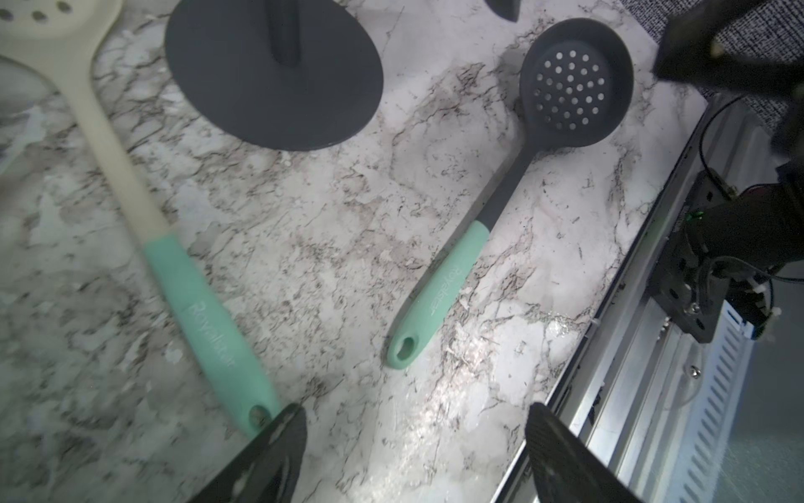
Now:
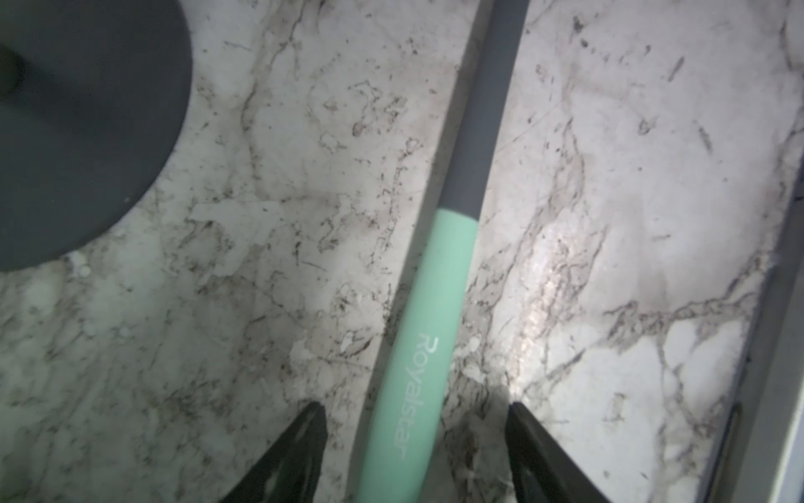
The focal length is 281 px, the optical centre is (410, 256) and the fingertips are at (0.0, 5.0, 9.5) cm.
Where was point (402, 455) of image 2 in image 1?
[432, 313]
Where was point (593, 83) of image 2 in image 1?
[544, 208]
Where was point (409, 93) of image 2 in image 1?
[470, 171]
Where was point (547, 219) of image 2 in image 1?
[512, 252]
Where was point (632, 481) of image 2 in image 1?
[520, 384]
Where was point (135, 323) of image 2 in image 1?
[305, 201]
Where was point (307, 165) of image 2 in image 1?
[416, 175]
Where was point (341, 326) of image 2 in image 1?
[409, 253]
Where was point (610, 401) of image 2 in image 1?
[519, 343]
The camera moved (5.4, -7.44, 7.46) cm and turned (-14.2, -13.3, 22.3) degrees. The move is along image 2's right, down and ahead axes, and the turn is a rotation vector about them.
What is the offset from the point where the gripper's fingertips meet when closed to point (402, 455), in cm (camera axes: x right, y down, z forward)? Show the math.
In image 1: (432, 313)
Lens distortion: small
Without the rotation = (432, 313) rotated by (14.2, 13.3, -22.3) degrees = (505, 219)
Shift in y = 219 - 455 = -236 px
Pixels from centre = 219 - 256 = -37 px
Depth = (focal length * move down - pixels from centre * move ahead) / shift = (281 * (-7.44) - (-37) * 7.46) / (-236) = (-2090.64 - (-276.02)) / (-236) = -1814.62 / (-236) = 7.7 cm
Right of the camera ≈ -0.2 cm
Down from the camera ≈ 5.1 cm
Offset = (right, down, depth) - fingertips = (-0.2, 5.1, 7.7) - (0.0, 5.0, 9.5) = (-0.2, 0.1, -1.8) cm
Between the fingers? yes
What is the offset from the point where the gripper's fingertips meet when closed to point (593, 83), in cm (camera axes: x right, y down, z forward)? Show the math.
In image 1: (544, 208)
Lens distortion: small, but non-square pixels can throw off triangulation
Depth by eye ≈ 10.6 cm
Right of the camera ≈ 6.9 cm
Down from the camera ≈ -6.1 cm
Offset = (right, down, depth) - fingertips = (6.9, -6.1, 10.6) - (0.0, 5.0, 9.5) = (6.9, -11.1, 1.1) cm
Between the fingers? no
